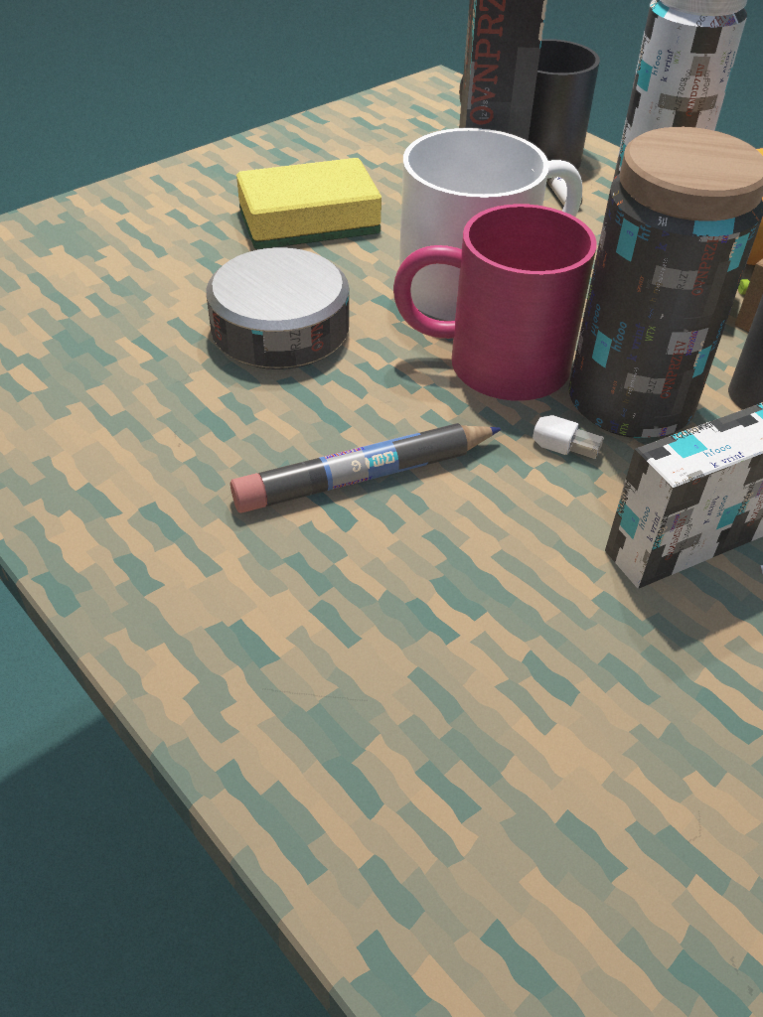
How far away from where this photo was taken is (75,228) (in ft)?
2.183

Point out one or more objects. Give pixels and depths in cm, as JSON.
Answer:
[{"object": "can", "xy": [278, 308], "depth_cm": 54.4}, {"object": "jar", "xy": [665, 278], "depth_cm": 44.7}]

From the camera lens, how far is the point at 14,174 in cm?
199.5

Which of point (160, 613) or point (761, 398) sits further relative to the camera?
point (761, 398)

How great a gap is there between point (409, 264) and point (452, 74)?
42.9 cm

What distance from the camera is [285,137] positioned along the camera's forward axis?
0.769 metres

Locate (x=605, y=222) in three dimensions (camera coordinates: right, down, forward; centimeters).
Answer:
(11.0, -14.0, 46.4)

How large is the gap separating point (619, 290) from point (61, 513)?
0.300 metres

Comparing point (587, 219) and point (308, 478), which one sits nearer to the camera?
point (308, 478)

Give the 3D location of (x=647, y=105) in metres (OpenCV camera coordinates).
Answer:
(0.182, -0.276, 0.648)

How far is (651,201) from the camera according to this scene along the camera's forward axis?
1.412ft

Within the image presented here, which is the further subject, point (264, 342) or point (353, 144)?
point (353, 144)

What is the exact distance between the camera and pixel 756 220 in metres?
0.438

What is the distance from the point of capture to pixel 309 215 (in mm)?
643

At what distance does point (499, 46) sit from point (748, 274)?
22.6cm

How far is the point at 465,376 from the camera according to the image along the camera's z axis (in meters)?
0.552

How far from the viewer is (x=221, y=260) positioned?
2.104 ft

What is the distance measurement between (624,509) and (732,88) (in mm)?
2332
